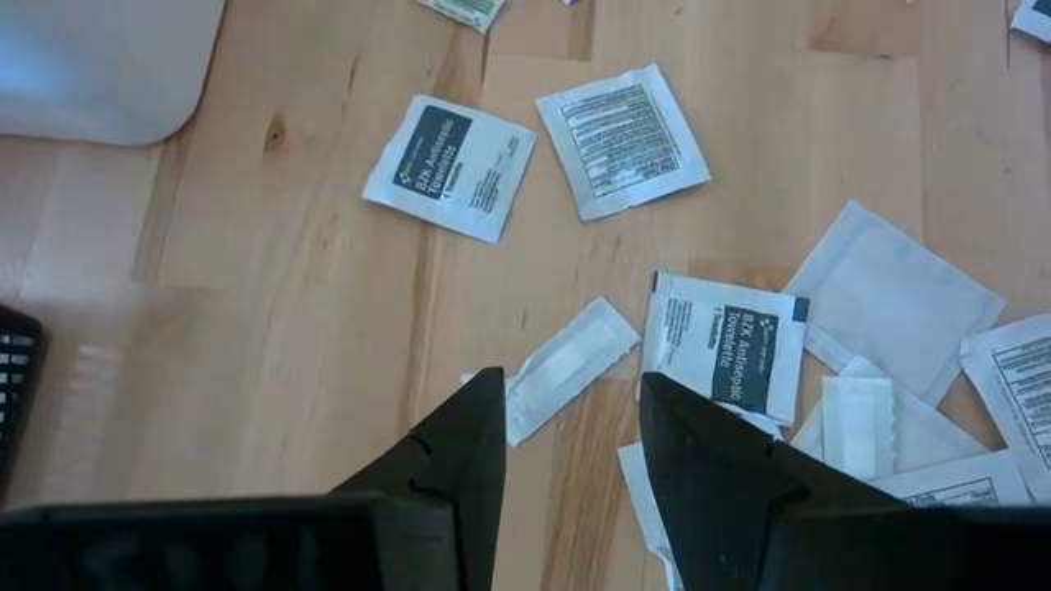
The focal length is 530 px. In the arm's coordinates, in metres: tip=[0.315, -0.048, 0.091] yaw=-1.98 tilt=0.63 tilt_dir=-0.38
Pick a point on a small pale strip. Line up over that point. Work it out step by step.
Small pale strip: pixel (565, 365)
Spot straight below the gripper: (563, 418)
Gap right in the image ≈ 0.001 m
Gap up in the image ≈ 0.019 m
Image right, in the arm's axes = (cos(yaw), sin(yaw)) = (cos(-1.98), sin(-1.98)) = (-0.398, -0.917)
Image up, in the arm's axes = (-sin(yaw), cos(yaw)) = (0.917, -0.398)
Move = gap right × image right + gap up × image up = 0.001 × (-0.398, -0.917) + 0.019 × (0.917, -0.398) = (0.017, -0.008) m
New position = tip + move = (0.315, -0.048) + (0.017, -0.008) = (0.332, -0.056) m
Distance to move = √(0.017² + (-0.008)²) = 0.019 m
Already lined up (within 0.02 m)? 0.019 < 0.02, so yes
